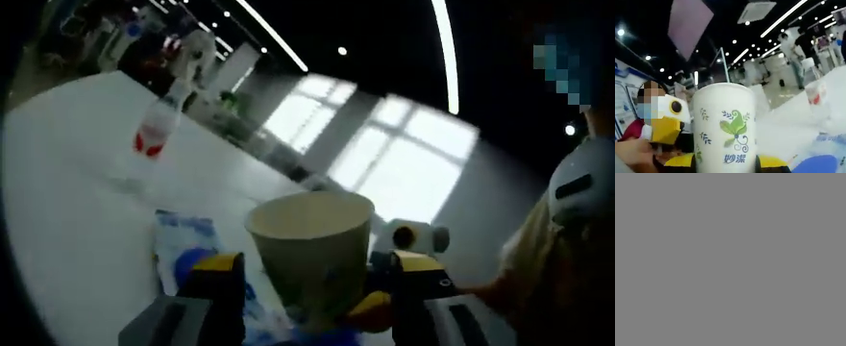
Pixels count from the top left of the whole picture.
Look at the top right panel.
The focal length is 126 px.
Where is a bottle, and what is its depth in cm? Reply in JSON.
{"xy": [817, 94], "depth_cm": 23.8}
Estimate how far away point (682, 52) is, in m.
0.933
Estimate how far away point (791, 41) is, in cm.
285.6
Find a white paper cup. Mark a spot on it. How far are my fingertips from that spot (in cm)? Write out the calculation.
Where the fingertips would meet: pixel (735, 152), depth: about 12.8 cm
White paper cup: pixel (724, 131), depth: about 9.0 cm
Forward = object depth - fingertip depth = 9.0 - 12.8 = -3.8 cm
Right of the fingertips: about -1.2 cm
Down from the fingertips: about -3.3 cm
Distance = sqrt(forward^2 + right^2 + down^2) = sqrt((-3.8)^2 + (-1.2)^2 + (-3.3)^2) = 5.2 cm
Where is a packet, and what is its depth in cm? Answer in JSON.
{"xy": [824, 162], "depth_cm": 14.2}
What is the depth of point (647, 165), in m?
0.187
